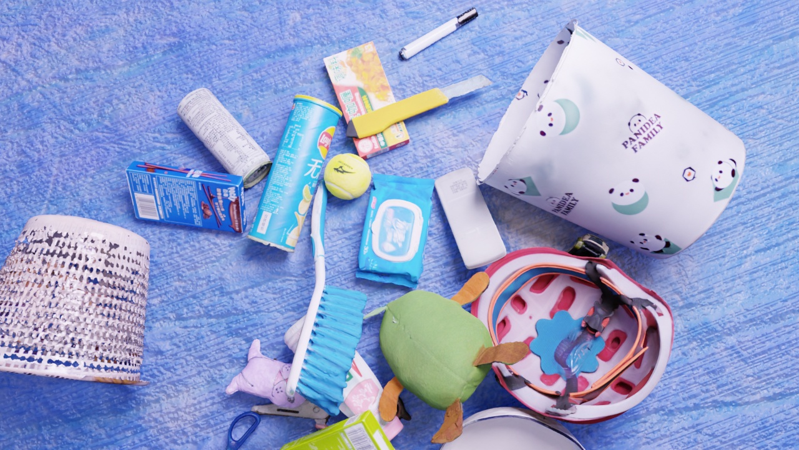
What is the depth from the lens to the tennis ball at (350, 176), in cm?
80.3
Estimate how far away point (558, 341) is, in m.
0.673
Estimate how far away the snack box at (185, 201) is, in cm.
80.1
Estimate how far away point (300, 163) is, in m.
0.768
